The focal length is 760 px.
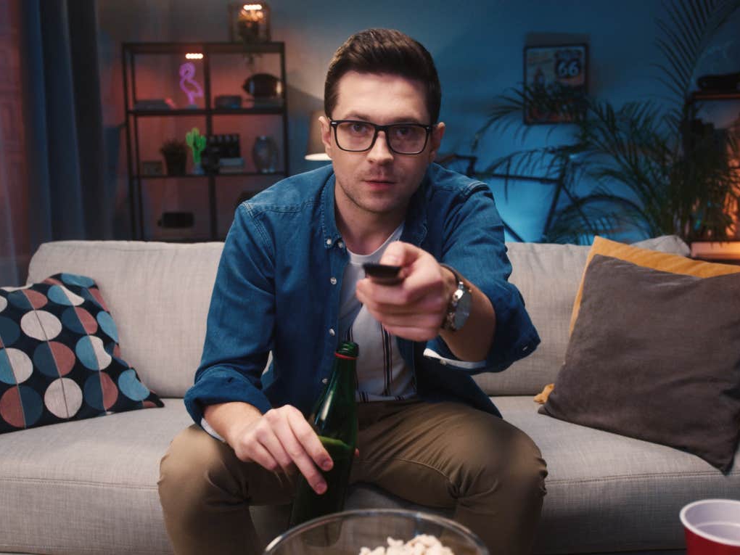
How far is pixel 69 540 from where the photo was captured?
149 centimetres

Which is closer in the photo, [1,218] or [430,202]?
[430,202]

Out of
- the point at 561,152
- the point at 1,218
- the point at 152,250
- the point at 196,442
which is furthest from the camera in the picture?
the point at 561,152

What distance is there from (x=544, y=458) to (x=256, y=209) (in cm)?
73

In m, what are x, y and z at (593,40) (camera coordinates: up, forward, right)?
(1.53, 4.86, 1.44)

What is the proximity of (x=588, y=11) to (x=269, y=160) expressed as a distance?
2.27 metres

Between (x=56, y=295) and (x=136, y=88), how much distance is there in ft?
10.5

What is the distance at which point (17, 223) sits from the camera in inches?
132

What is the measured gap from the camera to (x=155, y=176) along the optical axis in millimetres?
4414

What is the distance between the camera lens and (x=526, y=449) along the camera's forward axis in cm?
124

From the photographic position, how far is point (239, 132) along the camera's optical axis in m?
5.00

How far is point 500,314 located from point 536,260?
0.97 meters

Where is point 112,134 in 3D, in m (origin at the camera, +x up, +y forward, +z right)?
(0.84, 4.48, -1.51)

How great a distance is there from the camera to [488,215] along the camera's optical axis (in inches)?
52.6

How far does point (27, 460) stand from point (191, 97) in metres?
3.45

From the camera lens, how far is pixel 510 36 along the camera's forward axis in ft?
16.1

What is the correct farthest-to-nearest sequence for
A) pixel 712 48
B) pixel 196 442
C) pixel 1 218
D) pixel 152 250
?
1. pixel 712 48
2. pixel 1 218
3. pixel 152 250
4. pixel 196 442

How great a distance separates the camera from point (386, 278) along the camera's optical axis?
2.42 feet

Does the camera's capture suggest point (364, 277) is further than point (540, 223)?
No

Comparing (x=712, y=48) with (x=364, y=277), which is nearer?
(x=364, y=277)

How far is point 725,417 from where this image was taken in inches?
58.6

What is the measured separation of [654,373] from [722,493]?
0.26 meters

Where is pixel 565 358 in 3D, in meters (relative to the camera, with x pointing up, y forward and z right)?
(-0.19, 1.73, 0.45)
